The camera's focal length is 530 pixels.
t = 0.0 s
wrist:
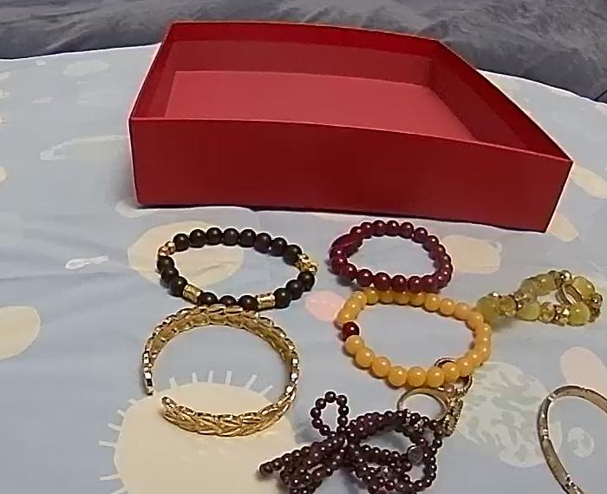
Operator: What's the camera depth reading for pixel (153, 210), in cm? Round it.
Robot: About 27cm.
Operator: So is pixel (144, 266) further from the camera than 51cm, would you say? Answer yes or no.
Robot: No.
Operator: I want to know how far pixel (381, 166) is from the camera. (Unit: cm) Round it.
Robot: About 27cm.
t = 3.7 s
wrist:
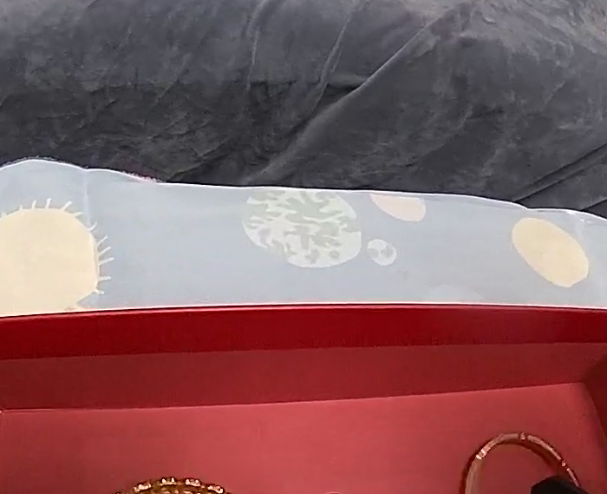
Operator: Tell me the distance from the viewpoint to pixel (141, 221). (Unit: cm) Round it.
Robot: About 21cm.
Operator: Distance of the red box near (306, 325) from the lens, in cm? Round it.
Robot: About 14cm.
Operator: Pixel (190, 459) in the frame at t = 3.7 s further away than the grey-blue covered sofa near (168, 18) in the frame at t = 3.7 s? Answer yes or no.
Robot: No.
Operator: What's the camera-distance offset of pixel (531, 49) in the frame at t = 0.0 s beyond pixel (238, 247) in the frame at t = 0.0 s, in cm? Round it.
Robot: About 77cm.
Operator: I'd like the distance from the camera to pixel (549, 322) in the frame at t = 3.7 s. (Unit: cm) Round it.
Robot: About 17cm.
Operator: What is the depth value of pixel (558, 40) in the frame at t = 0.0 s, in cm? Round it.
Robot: About 108cm.
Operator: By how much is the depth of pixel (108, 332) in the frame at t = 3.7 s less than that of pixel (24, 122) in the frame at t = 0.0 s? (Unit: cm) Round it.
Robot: 24cm.
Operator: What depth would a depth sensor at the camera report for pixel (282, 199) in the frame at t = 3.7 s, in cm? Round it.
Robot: About 24cm.
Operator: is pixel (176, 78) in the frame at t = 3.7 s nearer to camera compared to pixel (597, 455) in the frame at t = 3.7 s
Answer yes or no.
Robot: No.
